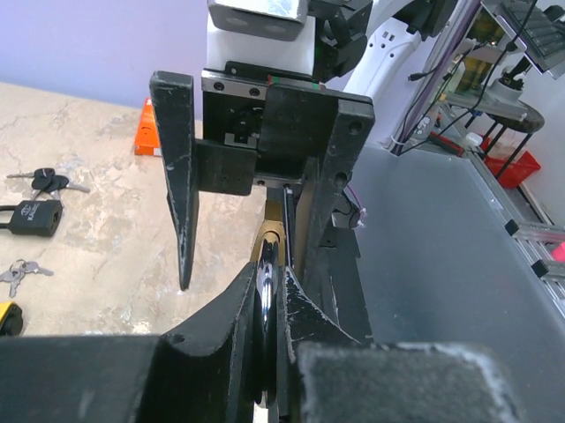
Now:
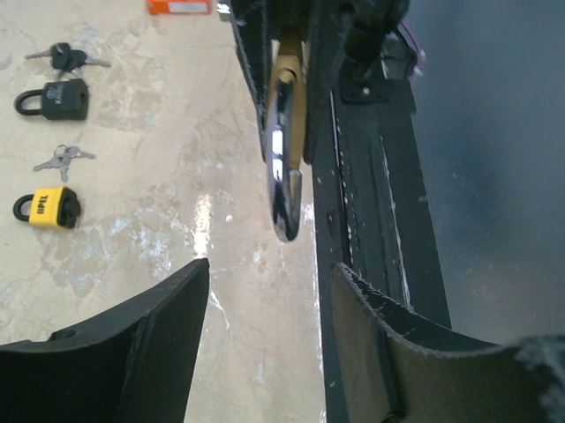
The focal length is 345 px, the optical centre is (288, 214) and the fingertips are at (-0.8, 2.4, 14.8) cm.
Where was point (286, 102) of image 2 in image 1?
[273, 255]
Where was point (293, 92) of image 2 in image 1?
[278, 249]
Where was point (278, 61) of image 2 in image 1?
[265, 223]
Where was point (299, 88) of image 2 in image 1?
[282, 246]
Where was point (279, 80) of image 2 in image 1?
[265, 239]
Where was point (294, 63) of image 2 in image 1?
[279, 227]
